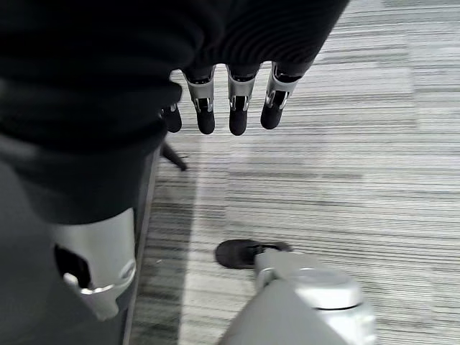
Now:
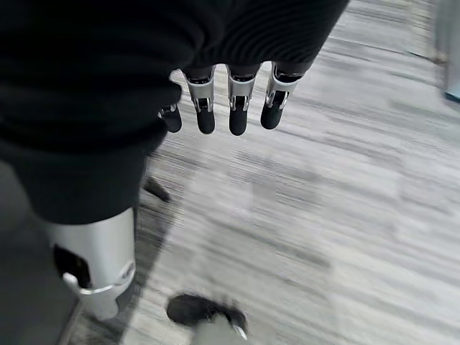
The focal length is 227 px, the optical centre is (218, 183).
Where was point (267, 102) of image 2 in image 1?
on the gripper
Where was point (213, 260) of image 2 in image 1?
[245, 209]
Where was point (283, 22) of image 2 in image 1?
on the gripper
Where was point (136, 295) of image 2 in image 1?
[183, 260]
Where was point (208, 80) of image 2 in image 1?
on the gripper
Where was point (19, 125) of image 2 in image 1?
on the gripper
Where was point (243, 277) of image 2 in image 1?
[279, 217]
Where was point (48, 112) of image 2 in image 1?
on the gripper
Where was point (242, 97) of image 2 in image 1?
on the gripper
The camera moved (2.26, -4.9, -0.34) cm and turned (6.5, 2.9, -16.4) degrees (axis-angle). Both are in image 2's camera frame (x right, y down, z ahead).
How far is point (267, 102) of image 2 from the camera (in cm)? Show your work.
In image 1: it moves with the camera, so can't triangulate
Estimated depth ≈ 15.8 cm
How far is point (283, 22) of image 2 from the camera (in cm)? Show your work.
In image 1: it moves with the camera, so can't triangulate
Estimated depth ≈ 7.3 cm
